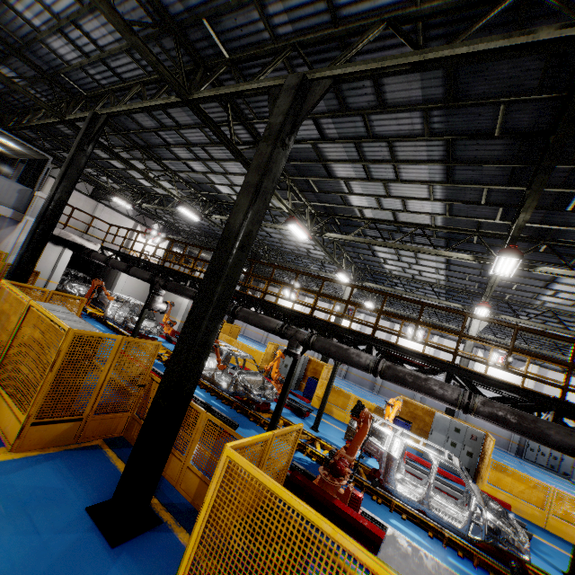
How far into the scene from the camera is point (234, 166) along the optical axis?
12.3m

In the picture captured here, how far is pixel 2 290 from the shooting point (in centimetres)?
719

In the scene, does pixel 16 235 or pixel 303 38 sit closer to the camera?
pixel 303 38

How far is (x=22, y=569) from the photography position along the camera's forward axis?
332cm

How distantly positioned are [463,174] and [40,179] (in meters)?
17.7

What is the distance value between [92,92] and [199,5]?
7.05 meters

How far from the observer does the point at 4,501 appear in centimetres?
403

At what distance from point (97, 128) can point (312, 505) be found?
493 inches

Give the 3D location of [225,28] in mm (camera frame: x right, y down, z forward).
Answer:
(-1352, -5614, 6227)

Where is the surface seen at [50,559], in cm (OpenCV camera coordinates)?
(-291, 334, 353)

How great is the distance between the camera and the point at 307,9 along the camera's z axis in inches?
207

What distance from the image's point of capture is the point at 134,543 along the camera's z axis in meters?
4.14

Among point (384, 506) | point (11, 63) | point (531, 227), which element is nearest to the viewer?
point (384, 506)

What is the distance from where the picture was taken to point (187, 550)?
2.94 meters

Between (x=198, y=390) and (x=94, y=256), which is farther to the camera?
(x=94, y=256)

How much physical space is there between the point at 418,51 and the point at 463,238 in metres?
8.58

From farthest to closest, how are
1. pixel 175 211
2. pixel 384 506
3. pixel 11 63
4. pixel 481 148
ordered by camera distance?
1. pixel 175 211
2. pixel 11 63
3. pixel 384 506
4. pixel 481 148

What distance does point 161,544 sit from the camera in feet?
14.0

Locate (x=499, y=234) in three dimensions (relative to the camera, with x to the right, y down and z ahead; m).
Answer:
(7.31, -1.84, 9.89)

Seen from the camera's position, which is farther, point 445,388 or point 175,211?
point 175,211

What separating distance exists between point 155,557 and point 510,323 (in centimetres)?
804

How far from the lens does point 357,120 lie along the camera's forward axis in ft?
24.2

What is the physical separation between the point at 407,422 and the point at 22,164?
31.3 meters
